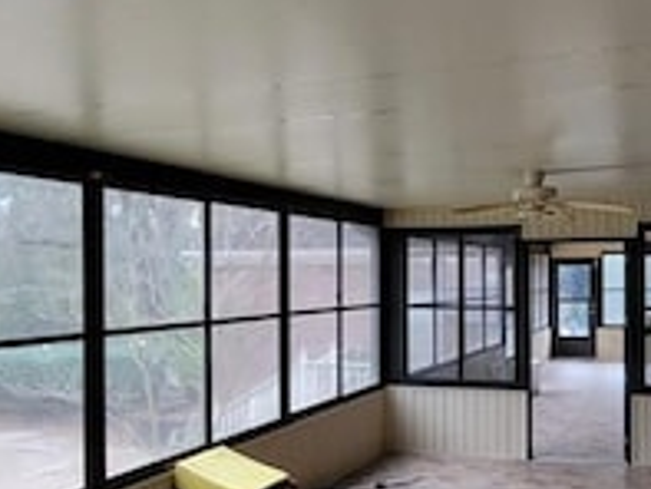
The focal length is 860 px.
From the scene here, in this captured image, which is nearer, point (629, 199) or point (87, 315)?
point (87, 315)

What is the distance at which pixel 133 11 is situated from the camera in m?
2.26

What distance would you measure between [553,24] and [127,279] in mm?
3192

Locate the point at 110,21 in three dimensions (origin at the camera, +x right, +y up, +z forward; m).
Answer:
(-0.54, 0.58, 2.34)

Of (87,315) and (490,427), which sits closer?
(87,315)

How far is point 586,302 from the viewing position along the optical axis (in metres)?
16.2

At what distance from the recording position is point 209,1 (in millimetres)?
2164

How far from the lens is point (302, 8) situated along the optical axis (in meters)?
2.20

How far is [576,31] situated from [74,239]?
2.91m

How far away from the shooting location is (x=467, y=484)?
6673 mm

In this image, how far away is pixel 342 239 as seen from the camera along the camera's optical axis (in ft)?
24.8

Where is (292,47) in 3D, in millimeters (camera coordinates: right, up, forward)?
(-81, 573, 2588)

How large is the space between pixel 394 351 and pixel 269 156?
12.2 feet

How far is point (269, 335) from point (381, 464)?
1.92 meters

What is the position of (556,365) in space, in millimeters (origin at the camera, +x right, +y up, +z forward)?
(4173, -2158, 14907)

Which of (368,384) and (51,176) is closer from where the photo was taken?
(51,176)

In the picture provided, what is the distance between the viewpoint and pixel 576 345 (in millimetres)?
16318

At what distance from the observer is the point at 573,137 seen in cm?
415

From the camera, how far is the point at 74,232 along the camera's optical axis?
4463mm

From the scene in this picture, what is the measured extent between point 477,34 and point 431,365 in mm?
6086

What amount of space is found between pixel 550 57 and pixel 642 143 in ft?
6.67
